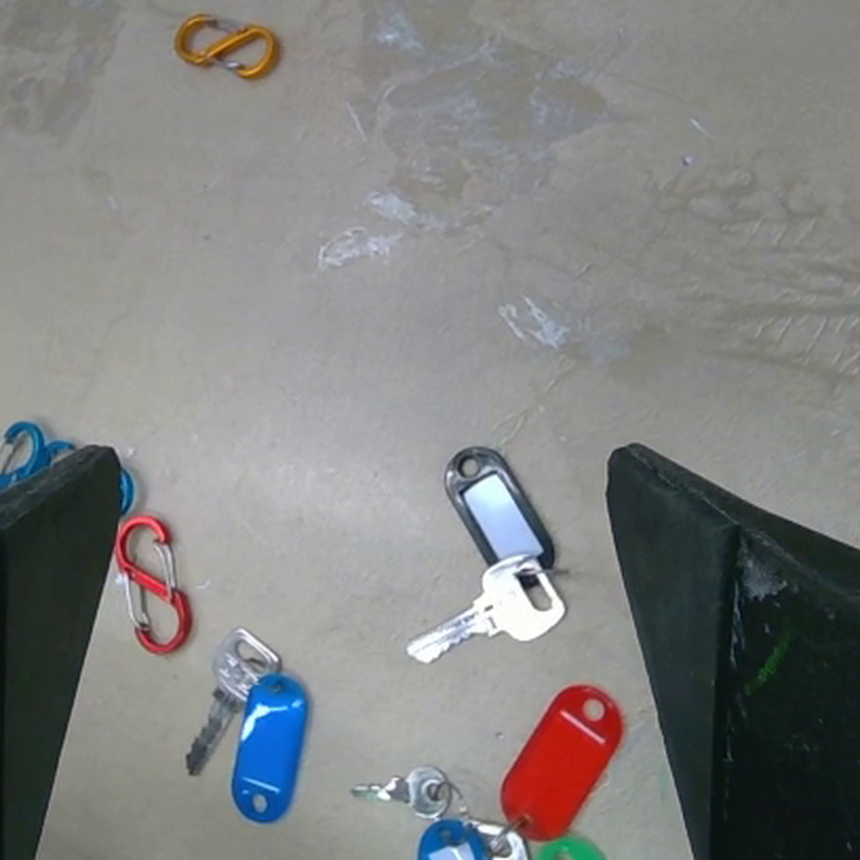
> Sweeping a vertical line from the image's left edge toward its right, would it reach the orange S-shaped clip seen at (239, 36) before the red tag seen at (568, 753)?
Yes
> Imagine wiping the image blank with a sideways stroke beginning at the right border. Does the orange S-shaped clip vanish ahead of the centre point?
No
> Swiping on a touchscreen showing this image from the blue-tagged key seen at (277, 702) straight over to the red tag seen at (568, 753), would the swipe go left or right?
Right
